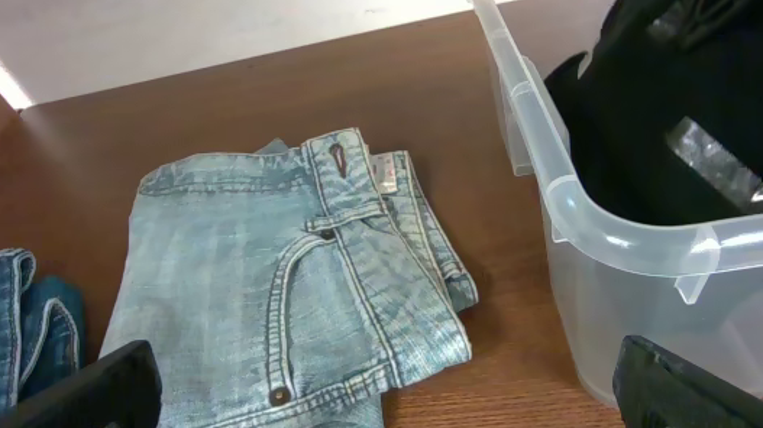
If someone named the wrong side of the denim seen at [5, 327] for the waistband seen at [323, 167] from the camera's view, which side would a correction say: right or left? Right.
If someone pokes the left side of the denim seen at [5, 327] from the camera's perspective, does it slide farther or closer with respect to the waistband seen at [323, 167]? Closer.
